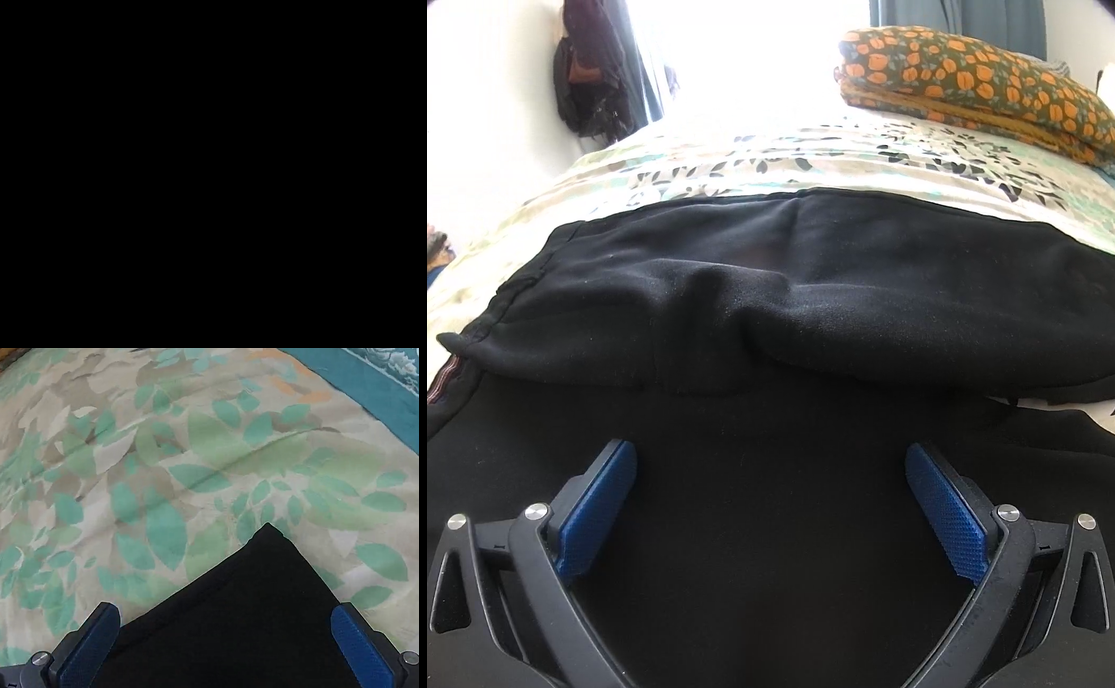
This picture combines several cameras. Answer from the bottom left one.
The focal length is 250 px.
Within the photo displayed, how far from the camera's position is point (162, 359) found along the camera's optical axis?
0.236m

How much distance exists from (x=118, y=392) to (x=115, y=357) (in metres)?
0.089

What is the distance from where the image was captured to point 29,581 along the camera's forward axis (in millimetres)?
151

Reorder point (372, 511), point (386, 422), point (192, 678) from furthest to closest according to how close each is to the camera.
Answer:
point (386, 422)
point (372, 511)
point (192, 678)

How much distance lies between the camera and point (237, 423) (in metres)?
0.182

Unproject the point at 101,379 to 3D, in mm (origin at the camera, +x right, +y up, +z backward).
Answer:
(-125, 159, -236)

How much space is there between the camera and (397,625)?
0.105 meters

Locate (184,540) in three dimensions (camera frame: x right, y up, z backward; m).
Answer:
(-0.015, -0.013, -0.147)

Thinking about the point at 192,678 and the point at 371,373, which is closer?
the point at 192,678

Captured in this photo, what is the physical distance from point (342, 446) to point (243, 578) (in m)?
0.125

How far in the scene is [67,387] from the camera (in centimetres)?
24.5

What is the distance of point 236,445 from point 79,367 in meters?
0.267

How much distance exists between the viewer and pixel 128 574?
14.3cm

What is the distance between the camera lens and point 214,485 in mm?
161

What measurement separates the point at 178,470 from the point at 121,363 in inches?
7.56

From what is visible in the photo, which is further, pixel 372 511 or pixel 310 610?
pixel 372 511

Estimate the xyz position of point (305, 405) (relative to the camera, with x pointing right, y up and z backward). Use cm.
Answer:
(7.9, 9.7, -18.7)

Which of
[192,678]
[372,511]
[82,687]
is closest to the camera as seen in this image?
[82,687]

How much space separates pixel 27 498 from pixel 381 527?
0.280 meters

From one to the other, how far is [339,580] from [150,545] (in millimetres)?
113

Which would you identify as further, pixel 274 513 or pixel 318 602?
pixel 274 513

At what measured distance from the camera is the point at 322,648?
0.107 m

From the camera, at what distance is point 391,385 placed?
0.551 ft
